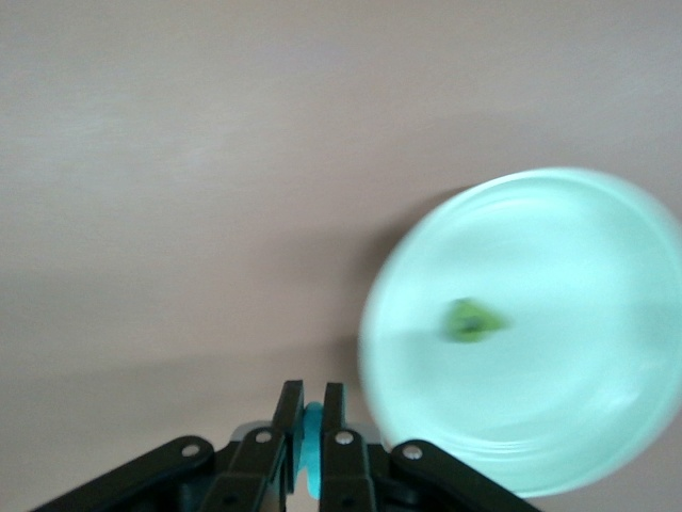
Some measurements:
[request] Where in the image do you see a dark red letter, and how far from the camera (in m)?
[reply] I don't see any dark red letter in this image.
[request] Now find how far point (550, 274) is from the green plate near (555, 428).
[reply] 0.10 m
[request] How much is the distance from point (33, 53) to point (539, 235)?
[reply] 0.30 m
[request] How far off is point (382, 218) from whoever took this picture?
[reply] 0.24 m
